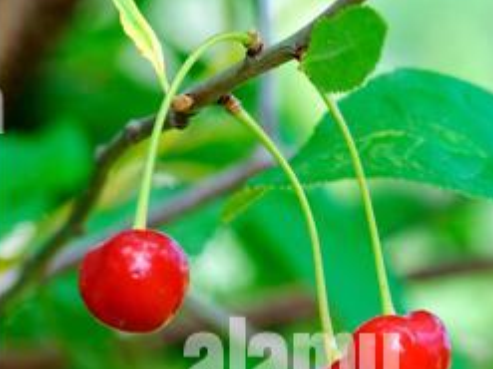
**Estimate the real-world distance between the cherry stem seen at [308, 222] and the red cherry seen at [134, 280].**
4 centimetres

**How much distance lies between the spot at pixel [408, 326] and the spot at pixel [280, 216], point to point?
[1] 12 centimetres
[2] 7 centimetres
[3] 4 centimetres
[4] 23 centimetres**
[4] 23 centimetres

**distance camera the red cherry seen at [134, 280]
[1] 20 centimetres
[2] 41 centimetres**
[2] 41 centimetres

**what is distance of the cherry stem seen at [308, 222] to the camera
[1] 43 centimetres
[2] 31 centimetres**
[1] 43 centimetres

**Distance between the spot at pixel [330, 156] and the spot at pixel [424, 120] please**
2 centimetres

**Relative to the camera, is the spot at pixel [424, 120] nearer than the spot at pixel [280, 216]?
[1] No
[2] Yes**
[2] Yes

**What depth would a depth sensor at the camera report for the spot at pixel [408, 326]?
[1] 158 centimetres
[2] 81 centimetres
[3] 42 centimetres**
[3] 42 centimetres

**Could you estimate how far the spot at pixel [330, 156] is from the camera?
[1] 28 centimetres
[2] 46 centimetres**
[2] 46 centimetres

